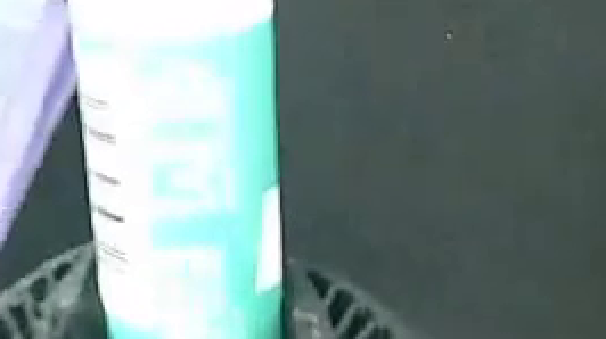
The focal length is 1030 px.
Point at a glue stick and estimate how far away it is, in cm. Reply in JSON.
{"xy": [183, 226], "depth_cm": 11.5}
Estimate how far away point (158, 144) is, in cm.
11.2
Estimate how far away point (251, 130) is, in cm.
11.6
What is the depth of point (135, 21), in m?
0.11
